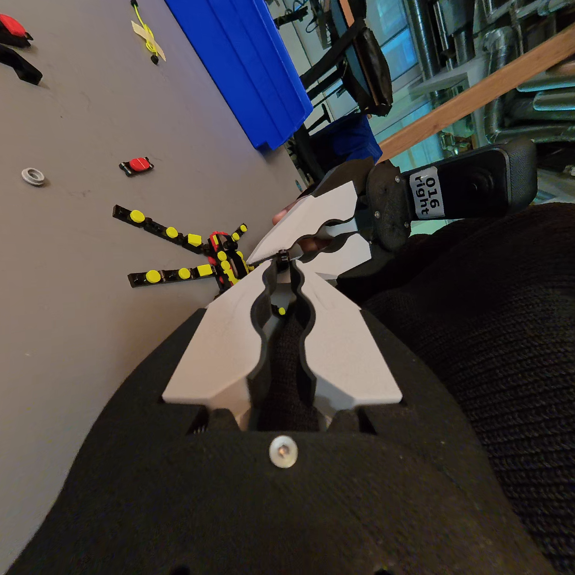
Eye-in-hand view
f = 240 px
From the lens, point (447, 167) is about 17.4 centimetres away.
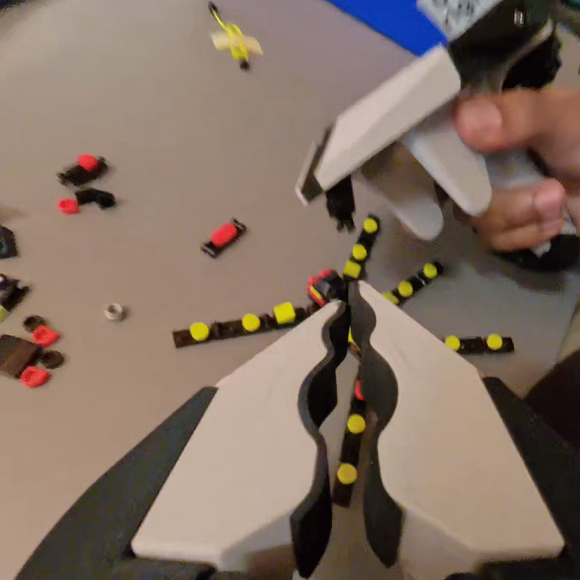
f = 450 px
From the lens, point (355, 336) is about 12.9 centimetres away.
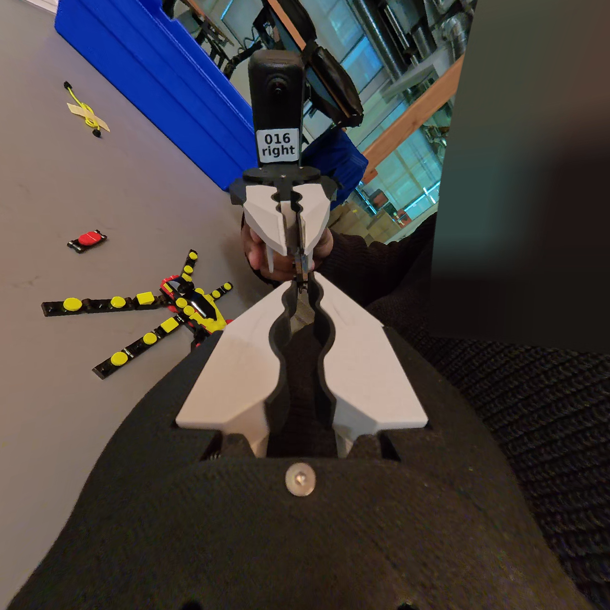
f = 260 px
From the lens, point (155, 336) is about 18.3 centimetres away.
